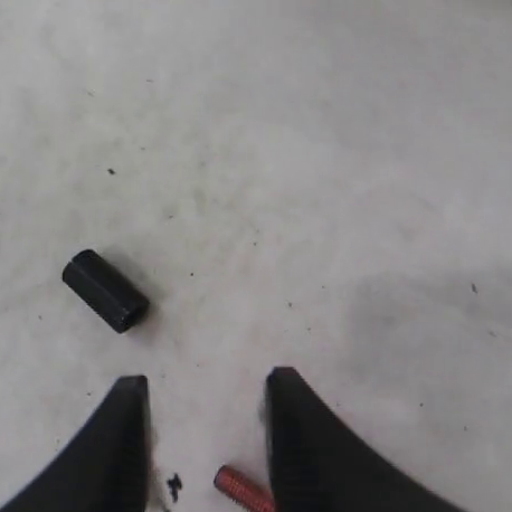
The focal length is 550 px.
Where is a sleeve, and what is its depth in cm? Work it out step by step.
Location: (105, 291)
Edge pixels: (73, 258), (138, 321)
Apparent span = √((138 − 73)² + (321 − 258)²) = 91 px
True span ≈ 3.9 cm
Depth = focal length × true span ÷ apparent span = 550 × 3.9 ÷ 91 = 23.6 cm
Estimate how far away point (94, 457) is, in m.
0.084
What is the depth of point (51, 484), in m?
0.078
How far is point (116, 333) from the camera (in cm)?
24.0
